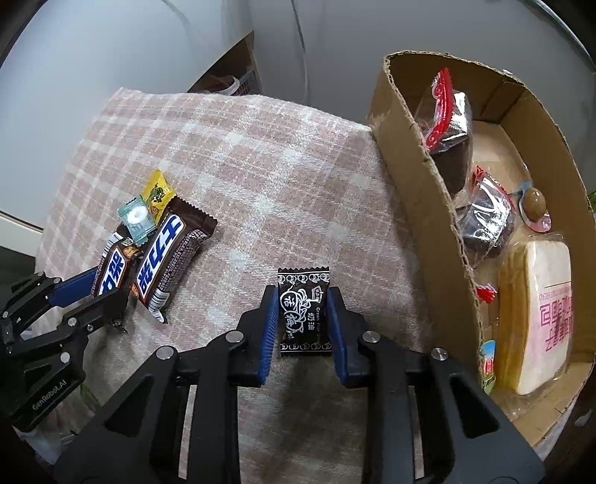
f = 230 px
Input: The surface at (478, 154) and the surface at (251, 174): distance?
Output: 18 centimetres
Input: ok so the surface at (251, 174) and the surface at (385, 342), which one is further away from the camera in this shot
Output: the surface at (251, 174)
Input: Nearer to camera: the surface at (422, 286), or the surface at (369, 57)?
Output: the surface at (422, 286)
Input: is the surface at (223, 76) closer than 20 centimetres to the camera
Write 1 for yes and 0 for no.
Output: 0
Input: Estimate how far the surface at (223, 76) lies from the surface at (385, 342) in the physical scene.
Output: 72 centimetres
